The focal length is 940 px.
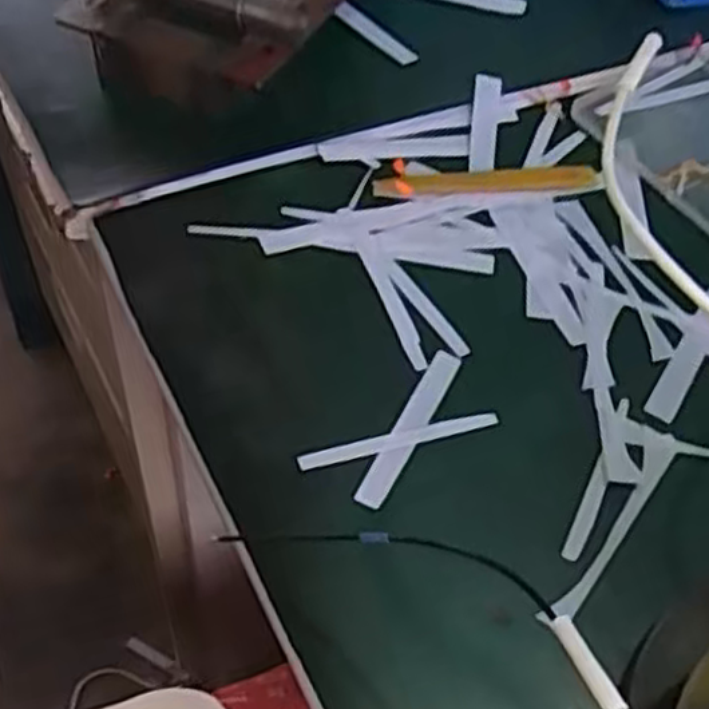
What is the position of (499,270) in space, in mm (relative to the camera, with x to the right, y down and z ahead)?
(79, -44, 516)

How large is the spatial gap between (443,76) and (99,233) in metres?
0.232

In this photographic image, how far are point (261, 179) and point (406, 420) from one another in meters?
0.179

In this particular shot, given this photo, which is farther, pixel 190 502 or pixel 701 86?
pixel 190 502

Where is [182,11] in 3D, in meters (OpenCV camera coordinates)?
(-0.099, -0.195, 0.573)

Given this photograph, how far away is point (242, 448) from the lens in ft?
1.405

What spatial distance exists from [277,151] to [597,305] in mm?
198

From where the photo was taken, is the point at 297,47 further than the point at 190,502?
No

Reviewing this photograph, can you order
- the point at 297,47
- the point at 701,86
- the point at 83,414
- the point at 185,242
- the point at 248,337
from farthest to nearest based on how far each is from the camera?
1. the point at 83,414
2. the point at 701,86
3. the point at 297,47
4. the point at 185,242
5. the point at 248,337

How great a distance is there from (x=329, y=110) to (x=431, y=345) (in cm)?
16.4

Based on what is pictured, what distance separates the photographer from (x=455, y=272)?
51.3 cm

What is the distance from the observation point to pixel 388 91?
583mm

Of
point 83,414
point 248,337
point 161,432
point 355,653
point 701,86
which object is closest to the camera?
point 355,653

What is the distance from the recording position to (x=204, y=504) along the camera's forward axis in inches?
31.95

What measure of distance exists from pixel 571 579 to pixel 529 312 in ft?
0.506

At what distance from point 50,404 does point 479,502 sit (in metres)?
1.054

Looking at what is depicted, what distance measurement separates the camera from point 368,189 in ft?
1.777

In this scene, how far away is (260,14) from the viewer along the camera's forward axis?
21.86 inches

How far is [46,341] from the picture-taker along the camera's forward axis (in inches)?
54.60

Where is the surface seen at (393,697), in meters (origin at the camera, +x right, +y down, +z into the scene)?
(0.017, 0.148, 0.389)

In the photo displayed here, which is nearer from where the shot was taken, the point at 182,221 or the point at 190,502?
the point at 182,221

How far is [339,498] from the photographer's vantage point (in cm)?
41.9

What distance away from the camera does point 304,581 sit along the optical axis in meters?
0.405
